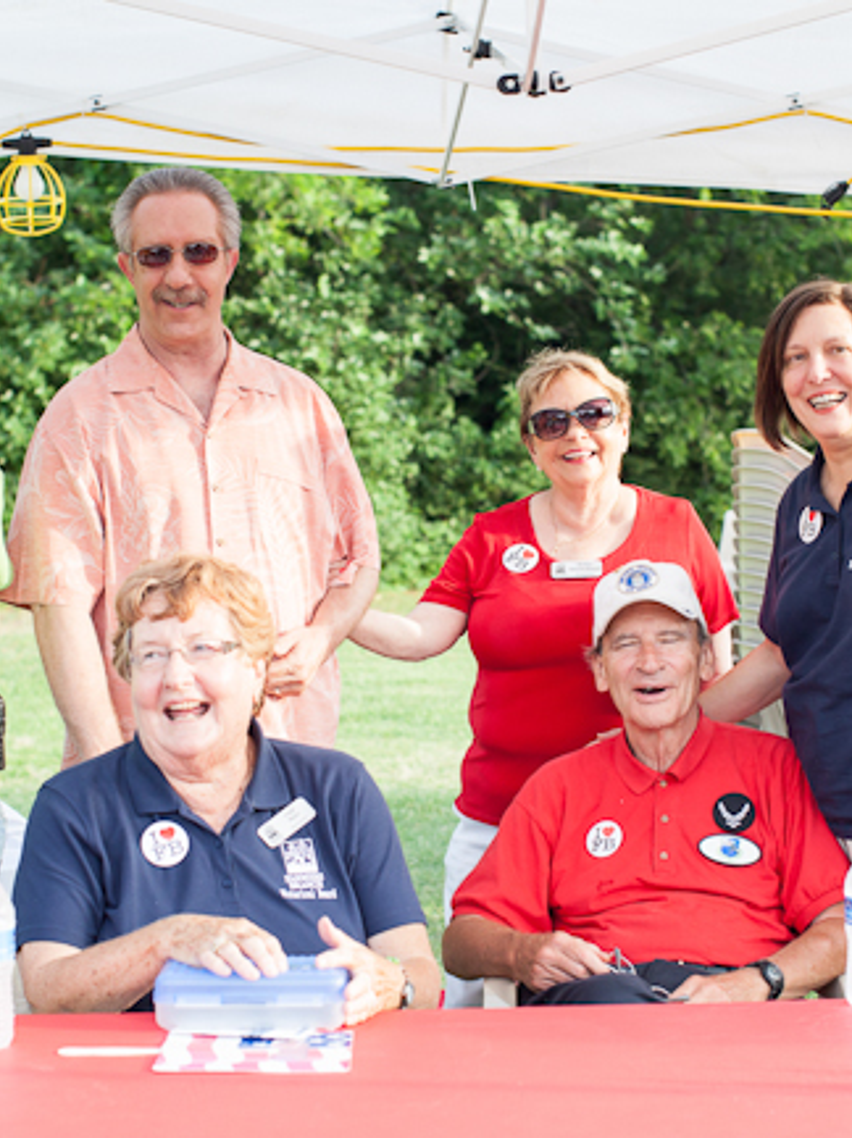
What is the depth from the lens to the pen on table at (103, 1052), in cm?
188.7
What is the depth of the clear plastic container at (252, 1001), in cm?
195.1
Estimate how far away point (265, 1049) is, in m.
1.88
